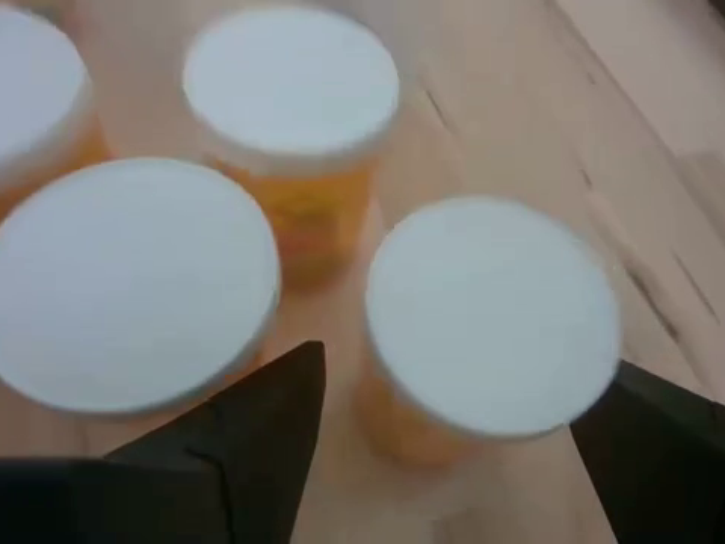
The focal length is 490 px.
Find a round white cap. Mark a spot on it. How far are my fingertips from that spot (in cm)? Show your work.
Where the fingertips would meet: at (442, 357), depth ~ 10.9 cm
Round white cap: at (292, 73), depth ~ 10.1 cm
Ahead = object depth - fingertip depth = 10.1 - 10.9 = -0.8 cm
Right of the fingertips ~ -3.2 cm
Down from the fingertips ~ -6.0 cm
Total distance = sqrt(ahead**2 + right**2 + down**2) = sqrt((-0.8)**2 + (-3.2)**2 + (-6.0)**2) = 6.8 cm
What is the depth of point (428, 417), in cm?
7.9
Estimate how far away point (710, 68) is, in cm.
24.3
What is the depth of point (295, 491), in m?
0.09
